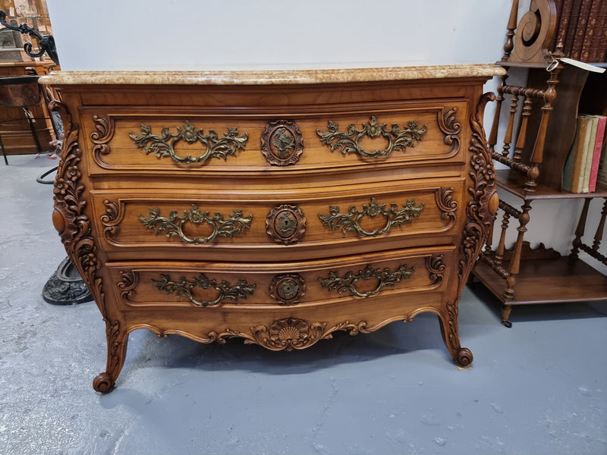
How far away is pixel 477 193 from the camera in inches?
52.1

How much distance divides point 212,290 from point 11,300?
1.35m

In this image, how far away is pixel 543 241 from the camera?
220cm

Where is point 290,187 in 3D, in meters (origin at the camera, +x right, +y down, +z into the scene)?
(-0.04, -0.12, 1.23)

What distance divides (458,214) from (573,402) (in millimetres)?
770

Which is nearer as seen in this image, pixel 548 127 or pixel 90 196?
pixel 90 196

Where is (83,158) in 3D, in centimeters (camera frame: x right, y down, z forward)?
(-63, -20, 120)

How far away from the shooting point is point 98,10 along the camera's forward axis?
1.58 meters

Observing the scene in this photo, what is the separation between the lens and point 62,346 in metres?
1.75

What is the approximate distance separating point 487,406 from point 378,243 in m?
0.68

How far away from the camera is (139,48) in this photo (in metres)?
1.64

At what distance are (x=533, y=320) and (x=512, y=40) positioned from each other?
4.03ft

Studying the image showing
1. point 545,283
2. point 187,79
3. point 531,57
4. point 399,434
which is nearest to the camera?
point 187,79

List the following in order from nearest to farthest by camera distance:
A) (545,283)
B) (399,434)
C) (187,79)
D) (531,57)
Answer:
1. (187,79)
2. (399,434)
3. (531,57)
4. (545,283)

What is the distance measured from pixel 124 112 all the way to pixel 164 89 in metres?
0.14

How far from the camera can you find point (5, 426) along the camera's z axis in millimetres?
1365

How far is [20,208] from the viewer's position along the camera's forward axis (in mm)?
3197

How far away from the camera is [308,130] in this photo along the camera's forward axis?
1.20m

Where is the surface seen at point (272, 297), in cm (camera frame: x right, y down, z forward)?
(-10, 23, 136)

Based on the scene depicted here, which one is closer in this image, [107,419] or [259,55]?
[107,419]

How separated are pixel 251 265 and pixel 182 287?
0.24 metres

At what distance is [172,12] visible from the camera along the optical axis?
160 cm

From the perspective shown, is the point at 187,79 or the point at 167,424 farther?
the point at 167,424
